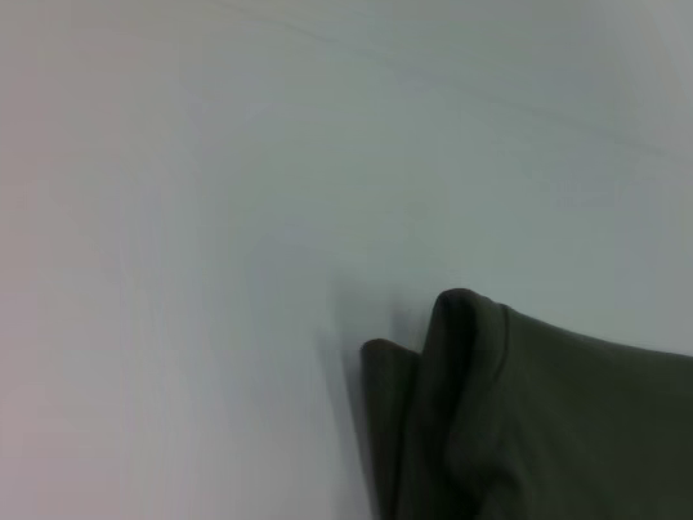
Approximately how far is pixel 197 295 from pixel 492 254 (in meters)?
0.143

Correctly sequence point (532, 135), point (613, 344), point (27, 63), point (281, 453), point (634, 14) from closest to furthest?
point (281, 453)
point (27, 63)
point (613, 344)
point (532, 135)
point (634, 14)

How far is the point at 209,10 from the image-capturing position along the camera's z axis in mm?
348

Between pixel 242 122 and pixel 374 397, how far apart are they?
0.413 feet

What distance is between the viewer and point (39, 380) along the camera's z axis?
0.212m

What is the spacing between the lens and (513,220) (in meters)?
0.365

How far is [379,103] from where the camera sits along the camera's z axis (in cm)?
36.9

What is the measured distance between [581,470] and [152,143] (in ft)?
0.634

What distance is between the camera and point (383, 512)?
9.41 inches

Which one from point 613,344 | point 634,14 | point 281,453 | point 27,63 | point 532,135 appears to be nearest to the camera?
point 281,453

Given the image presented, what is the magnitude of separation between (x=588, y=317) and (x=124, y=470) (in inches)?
8.59

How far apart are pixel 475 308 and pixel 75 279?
0.138 metres

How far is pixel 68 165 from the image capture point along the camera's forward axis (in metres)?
0.261

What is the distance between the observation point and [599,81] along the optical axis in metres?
0.507

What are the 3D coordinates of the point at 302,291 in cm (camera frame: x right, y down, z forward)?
(-1.6, 1.1, 27.5)

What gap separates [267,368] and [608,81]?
0.363 m

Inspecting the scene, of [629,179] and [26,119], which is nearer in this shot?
[26,119]

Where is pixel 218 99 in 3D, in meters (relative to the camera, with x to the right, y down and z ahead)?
(-0.051, -0.065, 0.316)

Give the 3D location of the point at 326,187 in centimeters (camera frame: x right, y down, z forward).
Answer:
(-0.8, -2.9, 31.5)

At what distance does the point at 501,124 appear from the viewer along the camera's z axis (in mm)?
414

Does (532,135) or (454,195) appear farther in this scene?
(532,135)

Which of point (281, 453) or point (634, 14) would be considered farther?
point (634, 14)

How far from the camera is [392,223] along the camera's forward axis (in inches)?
12.66
